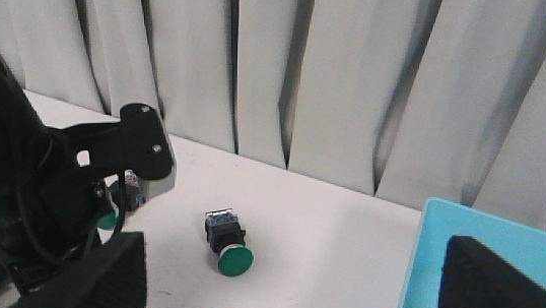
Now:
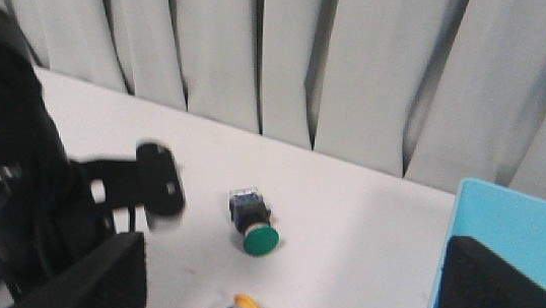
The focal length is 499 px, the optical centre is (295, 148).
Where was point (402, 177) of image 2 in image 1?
[373, 195]
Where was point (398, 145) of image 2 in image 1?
[369, 164]
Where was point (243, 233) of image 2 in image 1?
[218, 254]
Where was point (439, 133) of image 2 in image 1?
[408, 153]
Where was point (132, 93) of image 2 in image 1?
[108, 112]
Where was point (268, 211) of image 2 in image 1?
[243, 232]
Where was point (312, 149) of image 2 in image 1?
[286, 169]
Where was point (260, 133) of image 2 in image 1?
[235, 153]
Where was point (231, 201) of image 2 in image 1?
[207, 222]
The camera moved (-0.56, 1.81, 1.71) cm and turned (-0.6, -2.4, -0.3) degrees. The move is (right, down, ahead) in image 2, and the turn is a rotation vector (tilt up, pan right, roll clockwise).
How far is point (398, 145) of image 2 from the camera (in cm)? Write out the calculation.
In image 1: (369, 164)
Lens distortion: small
Corrected for the turn = (369, 164) rotated by (0.6, 2.4, 0.3) degrees = (390, 159)
Disparity in y = 159 − 145 = 14 px
Pixels from centre = 159 − 148 = 11 px
Depth = (focal length × move down − pixels from centre × move ahead) ÷ disparity = (499 × 1.81 − 11 × 1.71) ÷ 14 = (903.19 − 18.81) ÷ 14 = 884.38 ÷ 14 = 63.2 cm
